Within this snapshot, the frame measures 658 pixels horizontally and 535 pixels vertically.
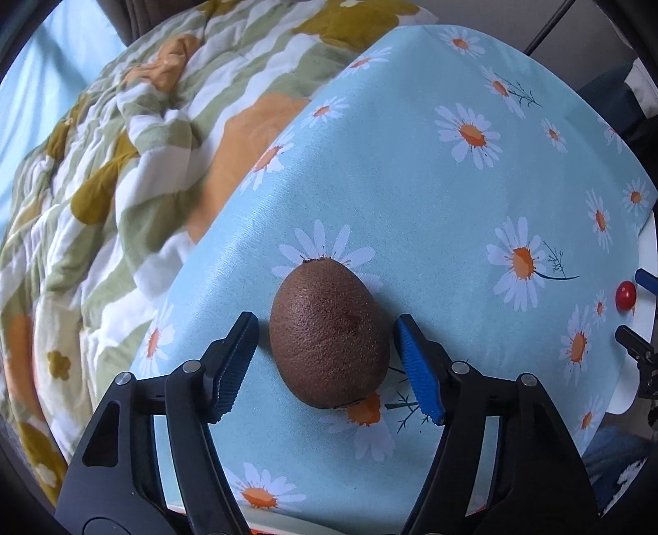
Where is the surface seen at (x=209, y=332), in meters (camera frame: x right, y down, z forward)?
(-0.064, 0.044, 0.123)

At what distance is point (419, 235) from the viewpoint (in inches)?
5.32

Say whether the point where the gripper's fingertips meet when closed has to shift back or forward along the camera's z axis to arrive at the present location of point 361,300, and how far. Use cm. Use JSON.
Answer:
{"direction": "back", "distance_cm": 3.1}

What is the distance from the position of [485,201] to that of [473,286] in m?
0.057

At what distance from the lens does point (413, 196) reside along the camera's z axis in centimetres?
14.0

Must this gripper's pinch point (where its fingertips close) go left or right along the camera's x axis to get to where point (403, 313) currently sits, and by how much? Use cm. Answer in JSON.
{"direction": "right", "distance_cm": 4.0}

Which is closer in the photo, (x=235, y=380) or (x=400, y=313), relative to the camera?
(x=235, y=380)

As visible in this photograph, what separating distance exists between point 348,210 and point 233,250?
67 millimetres

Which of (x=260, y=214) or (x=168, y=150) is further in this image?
(x=168, y=150)

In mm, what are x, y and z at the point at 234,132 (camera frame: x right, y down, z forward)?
(-140, -179, 334)

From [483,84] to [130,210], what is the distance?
41.3cm

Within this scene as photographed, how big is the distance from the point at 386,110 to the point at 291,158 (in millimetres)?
76

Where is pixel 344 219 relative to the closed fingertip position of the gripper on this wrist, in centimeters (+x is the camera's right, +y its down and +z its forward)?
(1.0, -5.3, 0.6)

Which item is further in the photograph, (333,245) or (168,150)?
(168,150)

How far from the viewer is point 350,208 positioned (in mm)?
138

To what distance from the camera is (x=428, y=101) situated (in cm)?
15.8

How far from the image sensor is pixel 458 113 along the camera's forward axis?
156 millimetres

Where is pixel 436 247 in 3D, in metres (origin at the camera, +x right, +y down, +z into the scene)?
(0.062, -0.002, 0.134)

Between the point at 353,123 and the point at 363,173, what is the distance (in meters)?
0.039

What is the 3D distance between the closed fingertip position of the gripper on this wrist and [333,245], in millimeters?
38

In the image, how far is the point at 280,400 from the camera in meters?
0.116

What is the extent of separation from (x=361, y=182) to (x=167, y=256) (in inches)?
9.11

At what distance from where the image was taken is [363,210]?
138 millimetres

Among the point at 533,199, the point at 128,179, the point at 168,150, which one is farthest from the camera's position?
the point at 168,150

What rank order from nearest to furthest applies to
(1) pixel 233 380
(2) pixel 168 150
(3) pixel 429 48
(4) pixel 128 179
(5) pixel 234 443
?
1. (1) pixel 233 380
2. (5) pixel 234 443
3. (3) pixel 429 48
4. (4) pixel 128 179
5. (2) pixel 168 150

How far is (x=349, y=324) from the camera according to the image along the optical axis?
0.092 m

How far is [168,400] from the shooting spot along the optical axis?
0.054 m
